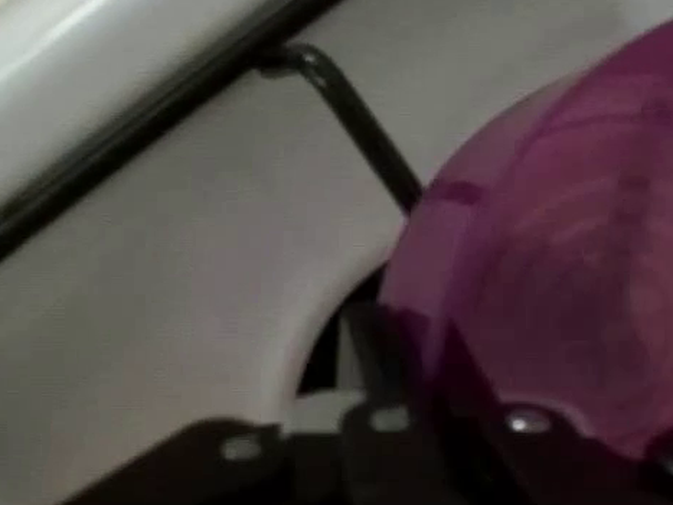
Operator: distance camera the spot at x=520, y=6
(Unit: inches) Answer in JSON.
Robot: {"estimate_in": 10.5}
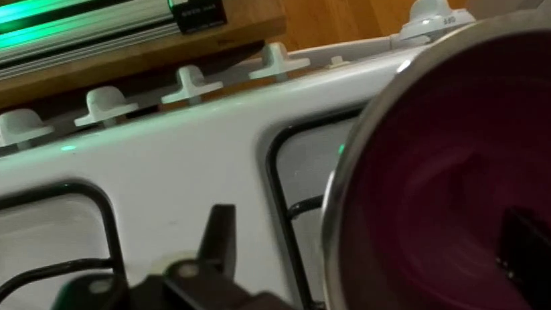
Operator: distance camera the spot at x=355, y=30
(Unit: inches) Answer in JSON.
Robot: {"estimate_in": 45.6}
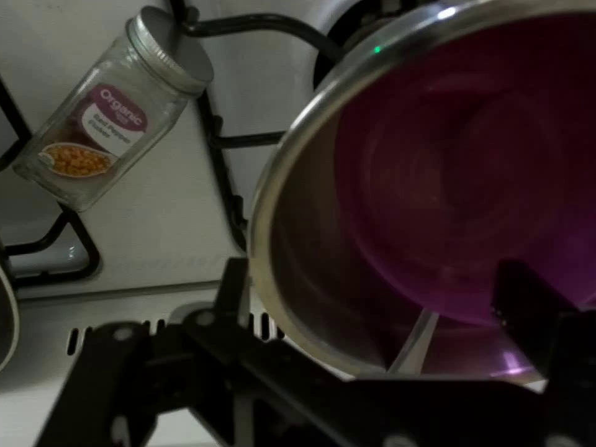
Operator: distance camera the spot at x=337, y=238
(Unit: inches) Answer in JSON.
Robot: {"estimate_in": 7.8}
